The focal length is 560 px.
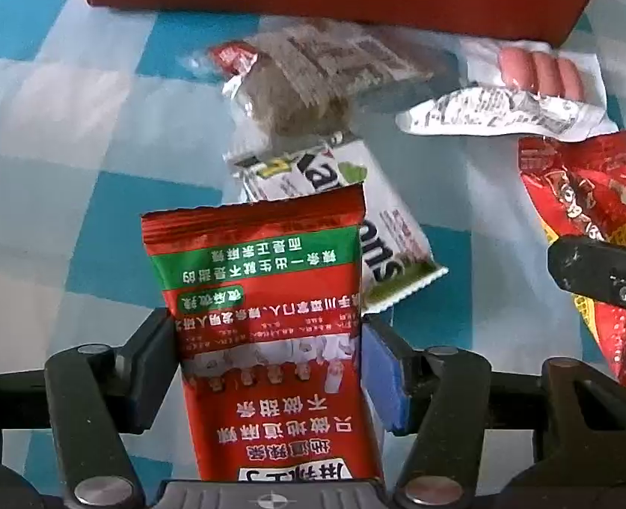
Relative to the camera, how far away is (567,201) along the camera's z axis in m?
0.175

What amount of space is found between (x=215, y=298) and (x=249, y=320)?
0.011m

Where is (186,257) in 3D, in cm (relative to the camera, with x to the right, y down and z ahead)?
(-3.3, 0.1, 14.6)

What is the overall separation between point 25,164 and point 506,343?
0.224m

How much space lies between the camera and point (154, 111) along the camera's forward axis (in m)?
0.245

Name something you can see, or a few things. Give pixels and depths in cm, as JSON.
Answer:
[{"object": "wafer pack", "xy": [386, 245], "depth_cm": 21.7}, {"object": "red-and-green packet", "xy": [261, 328], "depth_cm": 14.8}, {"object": "brown bar", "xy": [318, 72], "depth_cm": 24.2}, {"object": "silver sachet", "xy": [497, 118], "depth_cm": 23.2}, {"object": "red bag", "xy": [609, 199], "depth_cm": 17.8}, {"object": "sausage pack", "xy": [539, 69], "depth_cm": 28.1}]

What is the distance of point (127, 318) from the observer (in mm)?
206

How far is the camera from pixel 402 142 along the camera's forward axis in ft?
0.850

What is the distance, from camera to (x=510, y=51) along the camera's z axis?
285 millimetres

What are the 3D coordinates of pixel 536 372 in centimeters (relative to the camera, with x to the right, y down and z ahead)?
(9.6, 5.2, 22.4)

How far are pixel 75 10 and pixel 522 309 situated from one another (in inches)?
10.81

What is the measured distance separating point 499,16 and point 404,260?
16.9 cm

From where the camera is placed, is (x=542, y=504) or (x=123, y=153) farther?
(x=123, y=153)

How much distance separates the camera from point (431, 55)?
28.5cm

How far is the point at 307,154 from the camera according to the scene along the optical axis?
0.227 metres

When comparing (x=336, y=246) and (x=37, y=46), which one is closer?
(x=336, y=246)

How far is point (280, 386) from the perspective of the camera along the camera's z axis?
14.9 cm

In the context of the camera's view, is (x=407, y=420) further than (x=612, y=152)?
No
